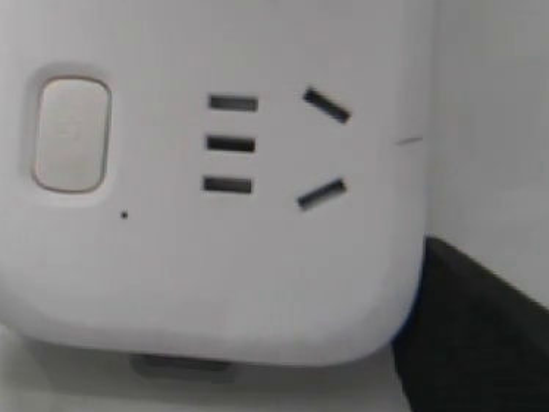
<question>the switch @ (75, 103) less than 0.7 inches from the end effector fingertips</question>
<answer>No.</answer>
